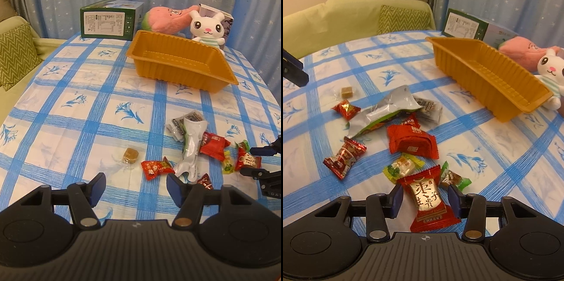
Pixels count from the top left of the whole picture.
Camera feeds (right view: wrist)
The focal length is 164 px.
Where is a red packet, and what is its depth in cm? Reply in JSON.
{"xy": [411, 139], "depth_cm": 19.3}
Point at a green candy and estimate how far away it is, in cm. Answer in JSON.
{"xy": [455, 178], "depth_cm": 18.7}
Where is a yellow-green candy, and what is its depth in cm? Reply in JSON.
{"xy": [402, 169], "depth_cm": 18.6}
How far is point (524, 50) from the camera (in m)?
0.393
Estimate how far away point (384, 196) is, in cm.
9.3
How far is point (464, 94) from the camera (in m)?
0.314
